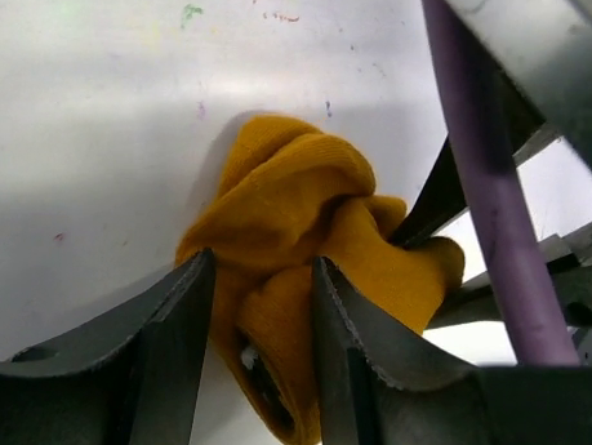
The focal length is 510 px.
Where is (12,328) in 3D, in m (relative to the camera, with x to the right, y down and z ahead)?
(-0.065, 0.024, 0.113)

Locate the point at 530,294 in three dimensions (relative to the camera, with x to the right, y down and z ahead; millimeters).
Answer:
(32, 10, 70)

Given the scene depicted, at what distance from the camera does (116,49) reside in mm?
134

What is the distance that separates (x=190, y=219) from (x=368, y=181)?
0.064 m

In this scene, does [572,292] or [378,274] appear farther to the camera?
[378,274]

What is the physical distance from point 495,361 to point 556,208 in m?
0.164

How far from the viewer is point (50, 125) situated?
0.396ft

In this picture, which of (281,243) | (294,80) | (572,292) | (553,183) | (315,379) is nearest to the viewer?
(572,292)

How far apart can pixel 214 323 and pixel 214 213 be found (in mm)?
33

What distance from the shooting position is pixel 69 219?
4.87 inches

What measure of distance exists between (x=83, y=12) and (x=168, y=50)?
0.086ft

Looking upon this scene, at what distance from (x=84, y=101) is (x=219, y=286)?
6.5cm

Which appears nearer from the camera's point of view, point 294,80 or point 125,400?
point 125,400

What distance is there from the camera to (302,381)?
0.136 metres

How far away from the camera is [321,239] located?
0.170m

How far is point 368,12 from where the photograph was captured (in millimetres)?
223

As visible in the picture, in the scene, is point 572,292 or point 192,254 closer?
point 572,292

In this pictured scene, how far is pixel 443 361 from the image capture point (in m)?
0.077

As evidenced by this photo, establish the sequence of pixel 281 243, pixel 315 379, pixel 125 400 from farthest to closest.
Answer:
pixel 281 243 → pixel 315 379 → pixel 125 400

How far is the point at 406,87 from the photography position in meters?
0.246

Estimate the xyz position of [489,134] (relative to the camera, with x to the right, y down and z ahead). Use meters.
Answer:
(0.026, -0.012, 0.069)

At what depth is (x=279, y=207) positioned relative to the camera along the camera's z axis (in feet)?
0.508

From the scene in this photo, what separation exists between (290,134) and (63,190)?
0.074m
